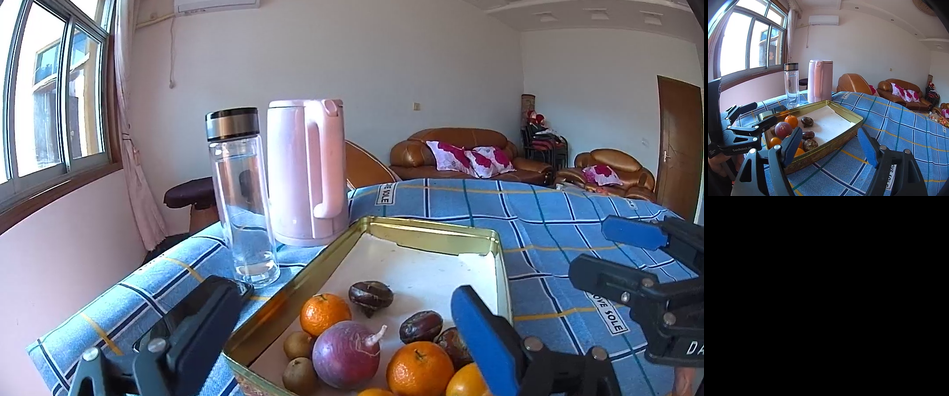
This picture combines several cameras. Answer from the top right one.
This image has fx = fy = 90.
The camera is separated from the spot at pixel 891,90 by 2035 millimetres.
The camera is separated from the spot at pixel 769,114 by 344 millimetres.
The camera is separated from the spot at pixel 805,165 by 170 millimetres.
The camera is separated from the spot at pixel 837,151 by 223 millimetres.
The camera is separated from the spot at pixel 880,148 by 72 millimetres.
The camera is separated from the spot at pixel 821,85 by 388 millimetres.
